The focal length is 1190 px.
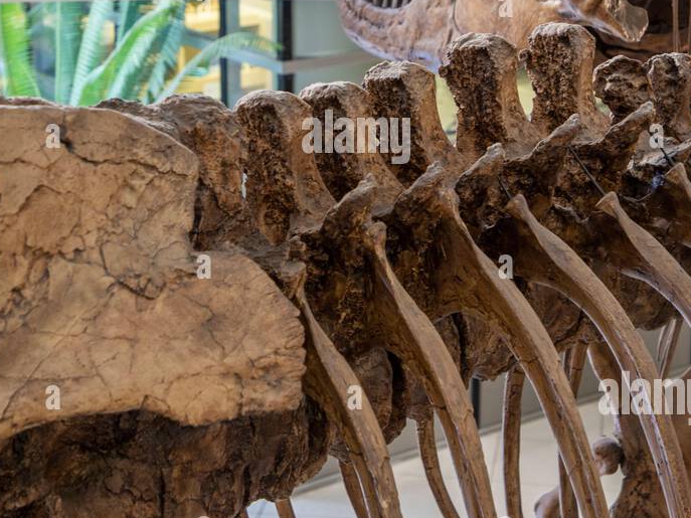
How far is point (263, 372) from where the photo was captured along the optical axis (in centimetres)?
180

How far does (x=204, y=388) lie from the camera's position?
1.75m

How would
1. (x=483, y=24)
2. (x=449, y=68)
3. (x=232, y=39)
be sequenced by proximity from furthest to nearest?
(x=232, y=39)
(x=483, y=24)
(x=449, y=68)

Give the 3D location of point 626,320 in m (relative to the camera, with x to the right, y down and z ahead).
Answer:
(0.50, 0.11, 2.14)

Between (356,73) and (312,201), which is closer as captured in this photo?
(312,201)

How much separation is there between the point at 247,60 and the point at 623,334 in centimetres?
725

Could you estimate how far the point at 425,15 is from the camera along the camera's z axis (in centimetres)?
374

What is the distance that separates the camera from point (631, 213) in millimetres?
2519

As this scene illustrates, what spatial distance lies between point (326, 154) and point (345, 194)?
0.08 m

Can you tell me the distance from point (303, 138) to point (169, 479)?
2.05 feet

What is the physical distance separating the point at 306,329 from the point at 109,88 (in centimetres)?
795

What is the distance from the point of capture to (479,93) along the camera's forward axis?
2.35m

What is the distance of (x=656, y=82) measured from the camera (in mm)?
2632

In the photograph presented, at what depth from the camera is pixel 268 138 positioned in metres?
2.06

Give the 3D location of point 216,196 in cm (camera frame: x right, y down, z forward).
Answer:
(-21, -10, 196)

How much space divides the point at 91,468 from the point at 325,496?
17.7 feet

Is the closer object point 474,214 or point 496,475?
point 474,214

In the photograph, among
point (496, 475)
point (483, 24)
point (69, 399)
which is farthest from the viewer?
point (496, 475)

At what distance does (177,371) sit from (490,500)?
55 cm

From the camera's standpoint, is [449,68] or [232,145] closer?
[232,145]

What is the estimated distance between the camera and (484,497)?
1.90 metres

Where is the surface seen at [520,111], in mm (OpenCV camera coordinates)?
(360, -304, 2424)

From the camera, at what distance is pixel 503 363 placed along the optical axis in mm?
2492
